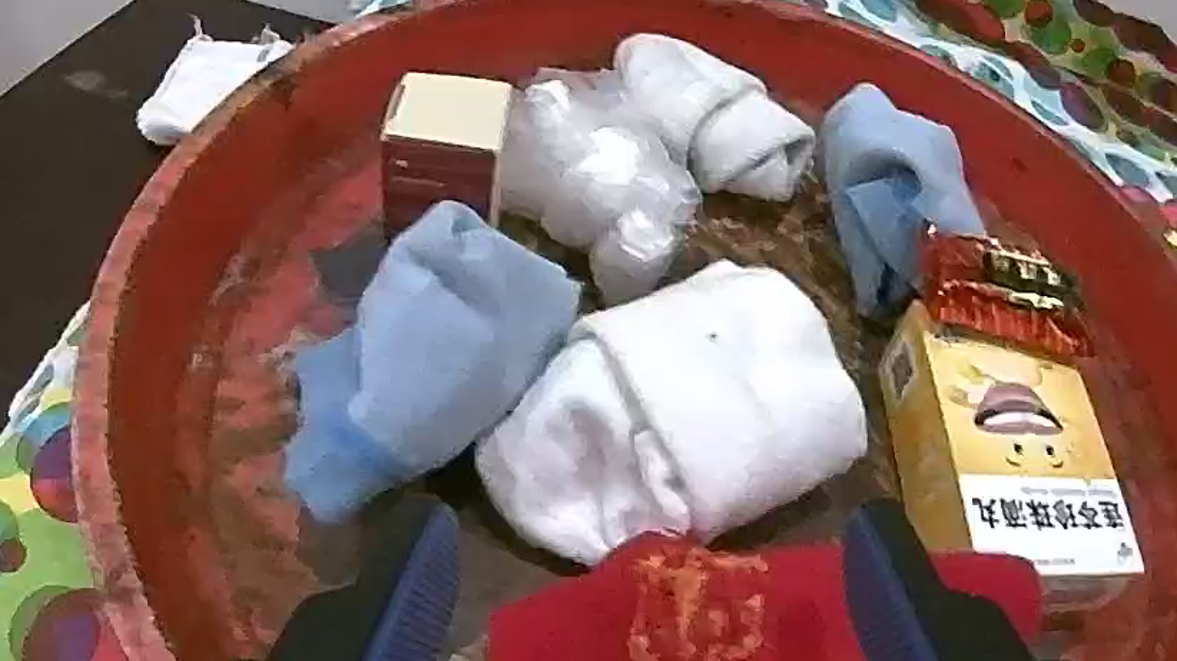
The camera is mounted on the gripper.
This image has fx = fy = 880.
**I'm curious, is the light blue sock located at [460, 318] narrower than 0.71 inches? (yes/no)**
No

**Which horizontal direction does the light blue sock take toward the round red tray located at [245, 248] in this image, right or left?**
Left

